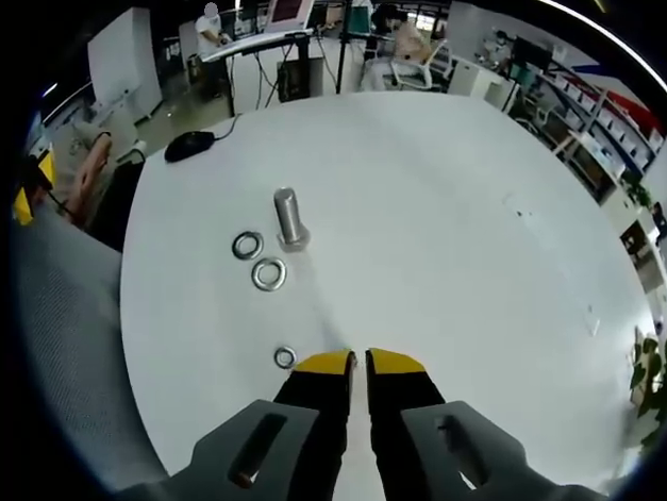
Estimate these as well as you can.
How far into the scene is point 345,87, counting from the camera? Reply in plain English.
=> I'd say 1.669 m.
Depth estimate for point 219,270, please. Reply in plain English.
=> Its depth is about 0.216 m.
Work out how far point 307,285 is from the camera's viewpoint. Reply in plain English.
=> About 0.210 m.
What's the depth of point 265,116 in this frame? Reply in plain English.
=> That's 0.401 m.
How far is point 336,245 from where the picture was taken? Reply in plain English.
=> Point 336,245 sits about 0.233 m away.
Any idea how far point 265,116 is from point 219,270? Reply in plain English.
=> Just about 0.355 m.
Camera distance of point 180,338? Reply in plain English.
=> 0.175 m or so.
